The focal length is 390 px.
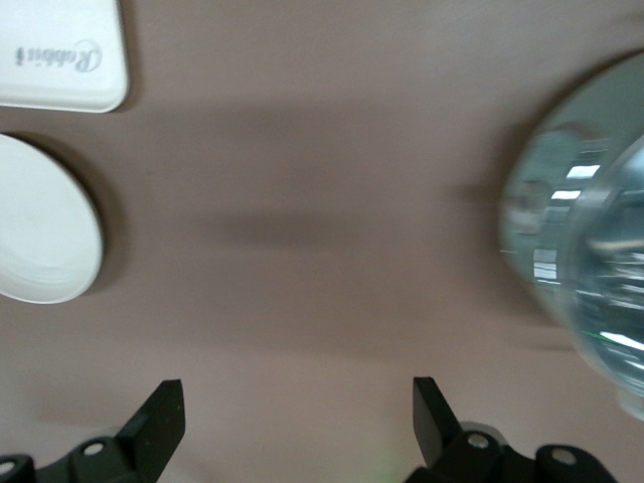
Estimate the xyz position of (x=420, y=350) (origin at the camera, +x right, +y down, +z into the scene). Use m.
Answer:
(0.109, 0.123, 0.445)

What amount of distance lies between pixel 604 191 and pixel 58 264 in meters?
0.534

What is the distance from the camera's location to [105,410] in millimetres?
562

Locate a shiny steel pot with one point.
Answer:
(585, 263)

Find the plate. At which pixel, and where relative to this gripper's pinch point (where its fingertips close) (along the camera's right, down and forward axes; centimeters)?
(39, 232), offset (-31.8, -7.1, 28.2)

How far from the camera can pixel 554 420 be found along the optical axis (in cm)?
45.9

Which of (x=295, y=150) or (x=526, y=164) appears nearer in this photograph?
(x=526, y=164)

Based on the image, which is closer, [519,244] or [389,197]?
[519,244]

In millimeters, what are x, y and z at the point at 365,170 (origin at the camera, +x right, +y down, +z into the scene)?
(39, -69, 369)

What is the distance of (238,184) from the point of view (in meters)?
0.392

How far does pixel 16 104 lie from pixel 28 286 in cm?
21.8

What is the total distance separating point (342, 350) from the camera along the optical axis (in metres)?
0.459

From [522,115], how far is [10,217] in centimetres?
54.7

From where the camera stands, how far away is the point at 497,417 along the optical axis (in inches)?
18.46

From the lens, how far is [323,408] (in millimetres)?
500

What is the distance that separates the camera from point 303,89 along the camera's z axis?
34.6 cm

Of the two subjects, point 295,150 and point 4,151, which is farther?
point 4,151

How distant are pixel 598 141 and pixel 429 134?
137mm

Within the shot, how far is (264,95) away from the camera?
0.352m
